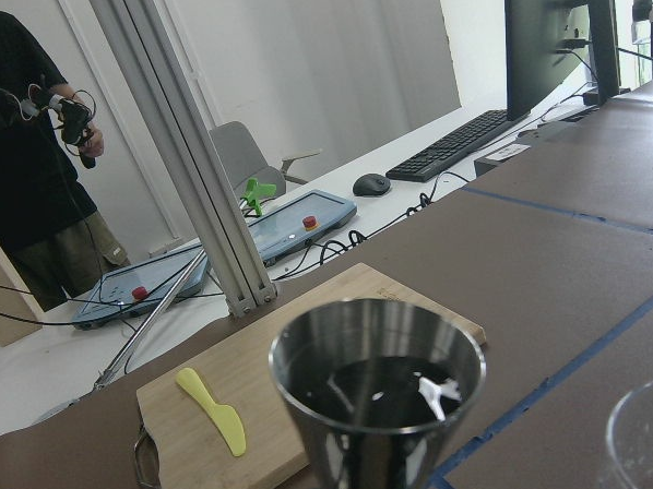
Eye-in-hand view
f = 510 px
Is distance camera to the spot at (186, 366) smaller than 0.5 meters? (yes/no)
No.

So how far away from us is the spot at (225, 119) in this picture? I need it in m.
2.57 meters.

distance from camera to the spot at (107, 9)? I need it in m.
0.54 meters.

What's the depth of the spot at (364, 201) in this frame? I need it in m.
1.21 meters.

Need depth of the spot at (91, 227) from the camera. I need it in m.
1.55 meters.

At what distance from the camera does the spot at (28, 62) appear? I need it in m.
1.49 meters.

